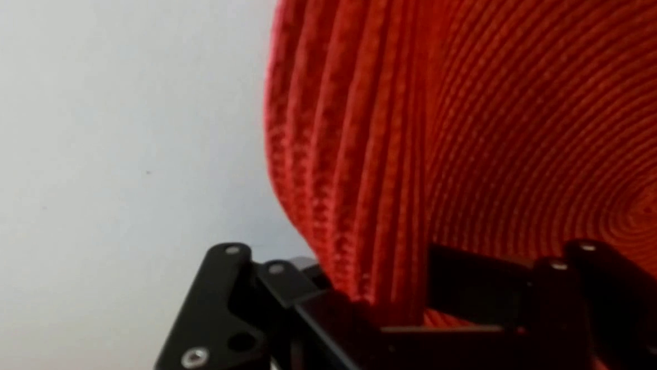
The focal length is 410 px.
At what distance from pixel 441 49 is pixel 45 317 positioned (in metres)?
0.168

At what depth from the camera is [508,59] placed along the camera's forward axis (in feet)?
0.381

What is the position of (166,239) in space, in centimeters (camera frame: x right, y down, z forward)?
(-5.7, 1.9, 14.3)

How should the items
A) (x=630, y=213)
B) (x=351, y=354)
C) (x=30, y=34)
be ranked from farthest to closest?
1. (x=630, y=213)
2. (x=30, y=34)
3. (x=351, y=354)

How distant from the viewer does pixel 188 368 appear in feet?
0.270

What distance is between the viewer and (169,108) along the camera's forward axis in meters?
0.119

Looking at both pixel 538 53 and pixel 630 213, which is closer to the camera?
pixel 538 53

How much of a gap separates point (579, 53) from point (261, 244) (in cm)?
11.7

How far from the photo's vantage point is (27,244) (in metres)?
0.136

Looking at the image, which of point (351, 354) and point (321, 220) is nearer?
point (351, 354)

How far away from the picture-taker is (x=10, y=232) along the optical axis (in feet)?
0.434

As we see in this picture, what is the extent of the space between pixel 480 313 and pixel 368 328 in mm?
37

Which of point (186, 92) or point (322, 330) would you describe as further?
point (186, 92)

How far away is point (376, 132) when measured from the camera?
0.098 metres

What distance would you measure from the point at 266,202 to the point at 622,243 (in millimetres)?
131

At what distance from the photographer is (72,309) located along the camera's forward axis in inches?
6.05

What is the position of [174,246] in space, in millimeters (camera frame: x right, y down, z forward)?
(-55, 22, 145)

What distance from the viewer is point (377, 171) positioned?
0.330ft

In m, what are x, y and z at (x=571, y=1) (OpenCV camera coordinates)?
(0.065, -0.049, 0.111)

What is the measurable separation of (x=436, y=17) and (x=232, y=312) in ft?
0.293

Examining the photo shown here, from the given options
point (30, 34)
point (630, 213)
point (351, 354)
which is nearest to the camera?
point (351, 354)

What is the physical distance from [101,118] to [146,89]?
0.016 metres

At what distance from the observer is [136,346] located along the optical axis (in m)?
0.169
